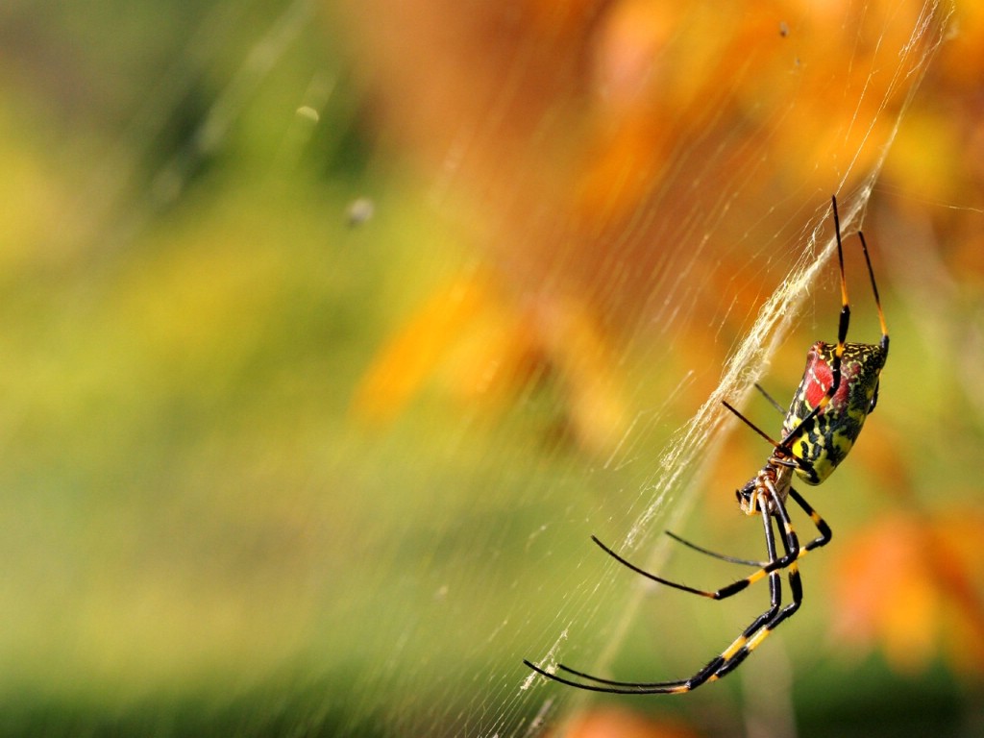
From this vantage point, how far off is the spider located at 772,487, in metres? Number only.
0.210
